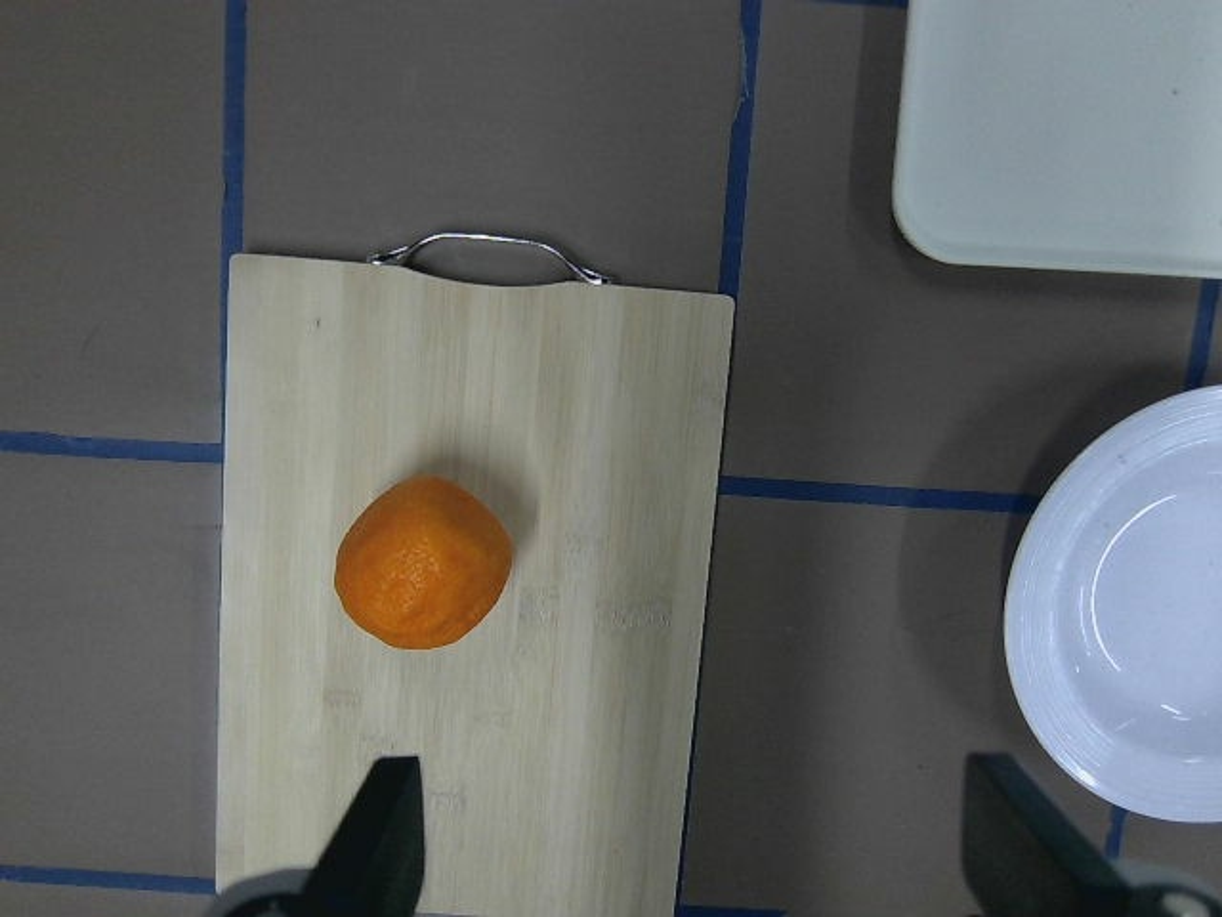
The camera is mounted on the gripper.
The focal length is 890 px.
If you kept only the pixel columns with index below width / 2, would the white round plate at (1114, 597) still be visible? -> no
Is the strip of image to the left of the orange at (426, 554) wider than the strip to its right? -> no
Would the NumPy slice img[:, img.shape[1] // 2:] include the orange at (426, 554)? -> no
